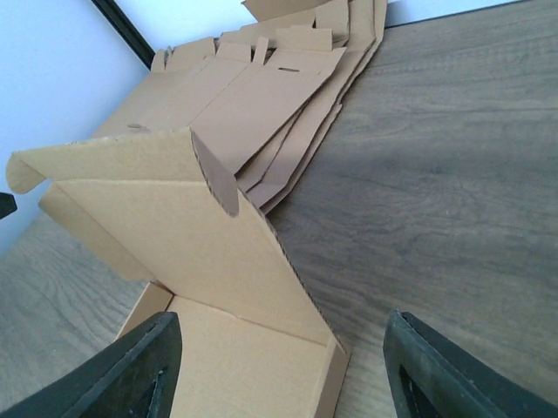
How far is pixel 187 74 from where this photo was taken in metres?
0.663

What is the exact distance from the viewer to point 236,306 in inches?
11.02

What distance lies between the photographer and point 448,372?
6.5cm

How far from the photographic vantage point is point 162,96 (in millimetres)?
677

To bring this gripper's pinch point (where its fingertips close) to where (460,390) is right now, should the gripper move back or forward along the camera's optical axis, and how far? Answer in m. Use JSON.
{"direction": "back", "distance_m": 0.034}

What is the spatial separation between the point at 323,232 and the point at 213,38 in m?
0.533

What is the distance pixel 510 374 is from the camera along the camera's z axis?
189mm

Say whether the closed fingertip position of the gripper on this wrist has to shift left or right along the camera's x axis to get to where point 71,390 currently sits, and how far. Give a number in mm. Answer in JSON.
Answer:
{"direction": "left", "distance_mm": 36}

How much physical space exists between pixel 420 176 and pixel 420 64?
6.64 inches

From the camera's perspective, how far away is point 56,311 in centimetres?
43.3

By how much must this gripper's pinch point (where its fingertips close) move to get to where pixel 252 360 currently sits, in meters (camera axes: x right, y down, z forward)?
(-0.021, 0.086, 0.172)

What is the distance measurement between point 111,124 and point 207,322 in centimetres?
57.2

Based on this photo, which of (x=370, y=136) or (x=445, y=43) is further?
(x=445, y=43)

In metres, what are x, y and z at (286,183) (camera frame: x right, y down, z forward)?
(0.009, -0.027, 0.357)

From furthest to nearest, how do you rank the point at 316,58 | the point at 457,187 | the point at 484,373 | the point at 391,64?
the point at 316,58, the point at 391,64, the point at 457,187, the point at 484,373

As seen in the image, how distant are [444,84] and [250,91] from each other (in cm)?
26.9

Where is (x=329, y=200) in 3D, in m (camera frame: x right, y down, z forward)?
(0.050, -0.008, 0.329)

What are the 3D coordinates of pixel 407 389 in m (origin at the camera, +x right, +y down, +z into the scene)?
(0.033, 0.046, 0.085)

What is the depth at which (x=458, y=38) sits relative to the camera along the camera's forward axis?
1.251ft

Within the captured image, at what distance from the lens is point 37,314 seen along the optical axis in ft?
1.475

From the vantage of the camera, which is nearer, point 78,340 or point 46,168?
point 46,168

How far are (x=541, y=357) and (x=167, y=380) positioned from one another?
205mm

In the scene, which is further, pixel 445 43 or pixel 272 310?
pixel 445 43

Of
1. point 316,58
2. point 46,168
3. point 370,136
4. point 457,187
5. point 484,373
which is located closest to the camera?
point 484,373

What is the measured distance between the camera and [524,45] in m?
0.329

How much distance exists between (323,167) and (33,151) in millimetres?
251

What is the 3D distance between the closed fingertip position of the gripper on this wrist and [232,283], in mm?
147
